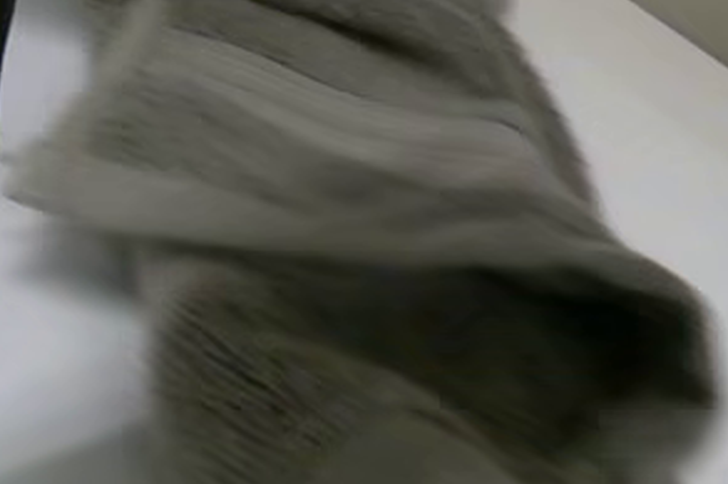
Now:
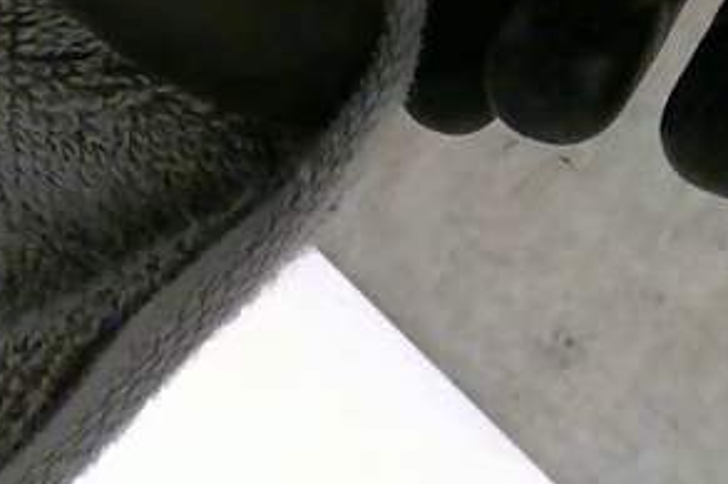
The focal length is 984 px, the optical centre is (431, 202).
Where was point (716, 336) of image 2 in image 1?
out of view
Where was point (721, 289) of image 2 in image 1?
out of view
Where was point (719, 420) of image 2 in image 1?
out of view
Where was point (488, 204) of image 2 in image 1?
out of view
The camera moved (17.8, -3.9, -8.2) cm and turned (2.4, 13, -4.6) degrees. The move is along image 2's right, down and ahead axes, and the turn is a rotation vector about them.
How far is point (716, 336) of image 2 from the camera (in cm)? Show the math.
Match in image 1: out of view, so can't triangulate
Depth ≈ 59.5 cm
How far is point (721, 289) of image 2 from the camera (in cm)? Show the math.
Match in image 1: out of view, so can't triangulate
Depth ≈ 59.2 cm
